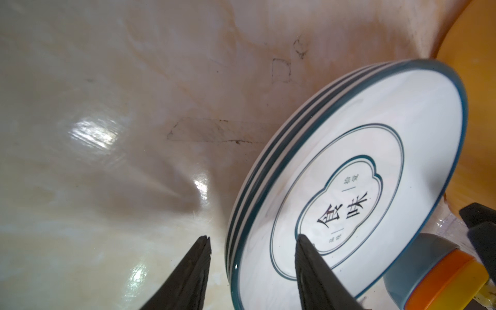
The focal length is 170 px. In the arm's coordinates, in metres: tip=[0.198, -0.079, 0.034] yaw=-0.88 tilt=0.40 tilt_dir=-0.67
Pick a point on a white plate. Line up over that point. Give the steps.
White plate: pixel (376, 147)
Going straight down, the gripper lands at: (248, 248)
Error right in the picture ≈ 0.101 m
Error up in the picture ≈ 0.037 m
Picture right, in the arm's axes = (cos(yaw), sin(yaw)) = (cos(-0.88), sin(-0.88)) = (0.637, -0.771)
Picture up, in the arm's axes = (-sin(yaw), cos(yaw)) = (0.771, 0.637)
Move = error right × picture right + error up × picture up = 0.101 × (0.637, -0.771) + 0.037 × (0.771, 0.637) = (0.093, -0.054) m
Target = tip + move = (0.198, -0.079) + (0.093, -0.054) = (0.291, -0.133) m
Length of the move = √(0.093² + (-0.054)²) = 0.108 m
Lined up already (within 0.02 m)? 0.108 ≥ 0.02, so no
